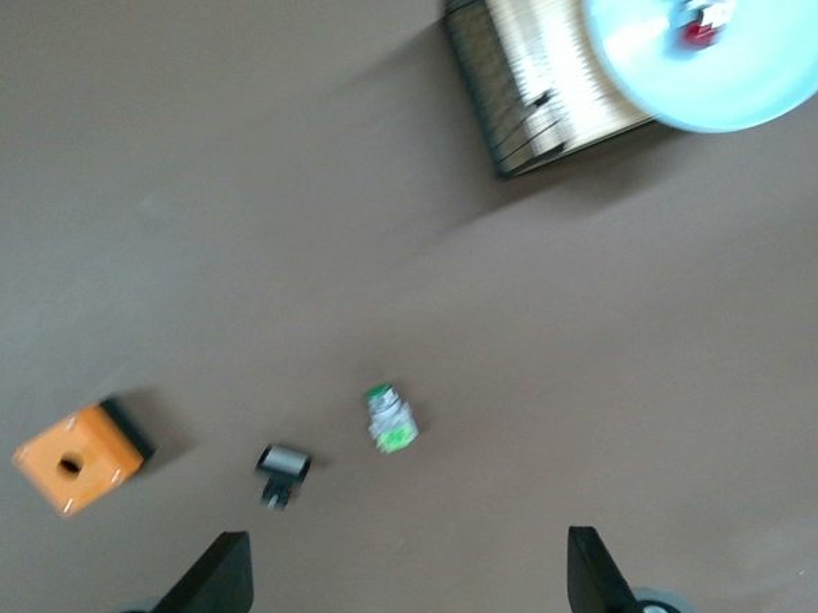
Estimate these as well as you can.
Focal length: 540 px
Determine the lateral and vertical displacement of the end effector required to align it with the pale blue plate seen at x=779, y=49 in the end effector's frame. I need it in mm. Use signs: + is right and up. +234, +239
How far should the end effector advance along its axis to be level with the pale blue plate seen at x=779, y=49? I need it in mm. 216
